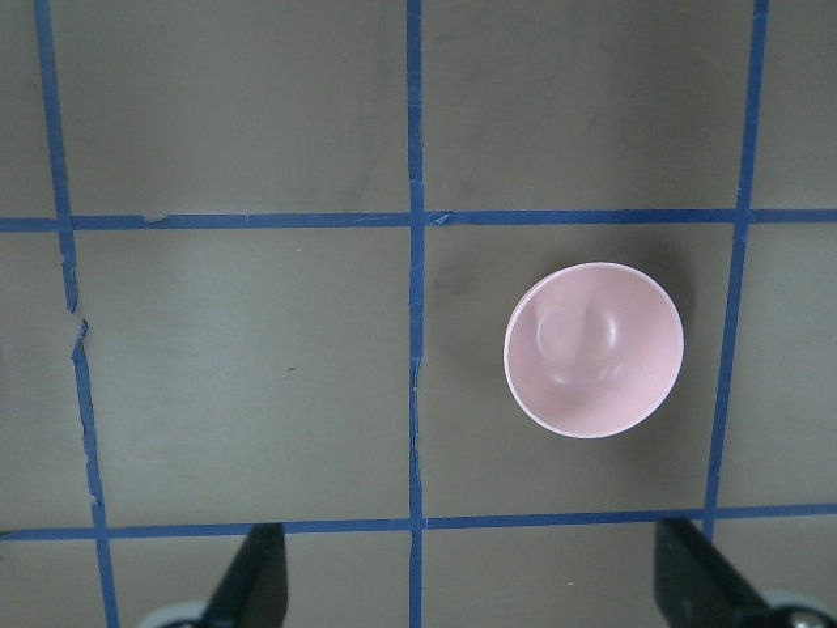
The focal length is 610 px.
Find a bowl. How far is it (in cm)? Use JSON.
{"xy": [594, 334], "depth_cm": 44.7}
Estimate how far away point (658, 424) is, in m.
0.47
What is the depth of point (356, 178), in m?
0.42
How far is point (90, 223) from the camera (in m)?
0.42
